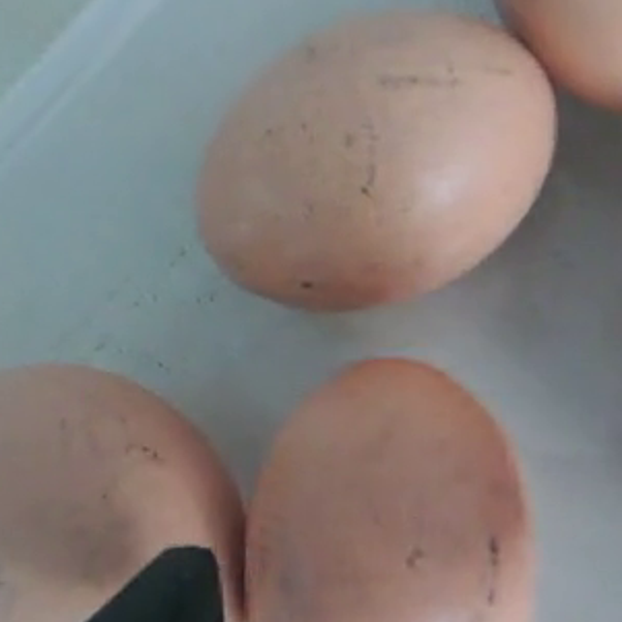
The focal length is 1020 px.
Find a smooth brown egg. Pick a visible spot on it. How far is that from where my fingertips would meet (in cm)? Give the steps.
Where the fingertips would meet: at (441, 618), depth: about 12.0 cm
Smooth brown egg: at (387, 149), depth: about 13.9 cm
Forward = object depth - fingertip depth = 13.9 - 12.0 = 1.9 cm
Right of the fingertips: about -0.7 cm
Down from the fingertips: about -5.9 cm
Distance = sqrt(forward^2 + right^2 + down^2) = sqrt(1.9^2 + (-0.7)^2 + (-5.9)^2) = 6.2 cm
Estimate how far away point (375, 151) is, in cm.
13.9
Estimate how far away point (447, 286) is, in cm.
18.2
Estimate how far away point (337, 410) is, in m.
0.13
